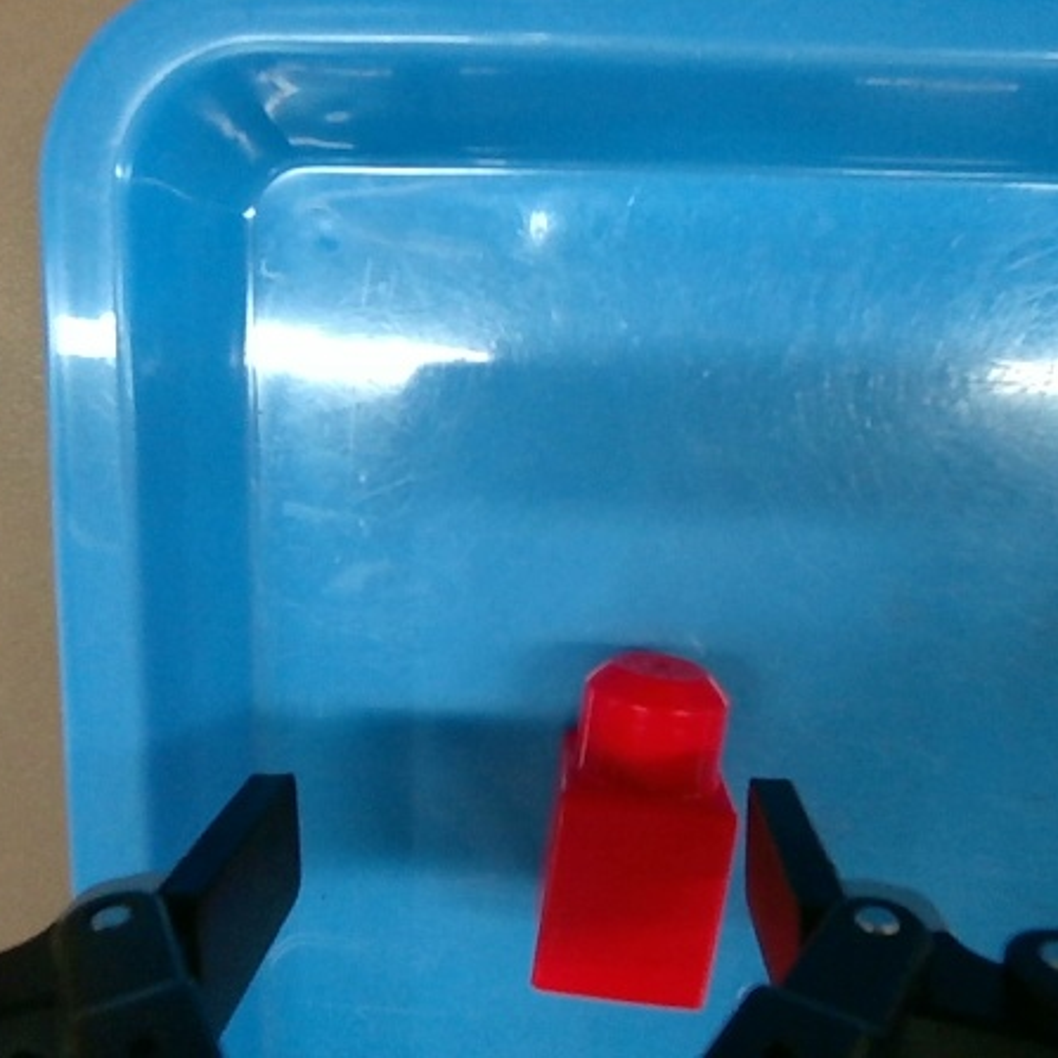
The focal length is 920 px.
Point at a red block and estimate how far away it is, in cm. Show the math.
Location: (635, 872)
Opposite edges: (552, 814), (734, 843)
Span in the image = √((734 − 552)² + (843 − 814)²) = 184 px
True span ≈ 3.1 cm
Depth = focal length × true span ÷ span in the image = 920 × 3.1 ÷ 184 = 15.5 cm
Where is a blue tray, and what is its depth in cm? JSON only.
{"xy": [171, 517], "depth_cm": 15.9}
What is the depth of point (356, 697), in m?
0.18
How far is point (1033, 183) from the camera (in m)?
0.17
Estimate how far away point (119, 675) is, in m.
0.15
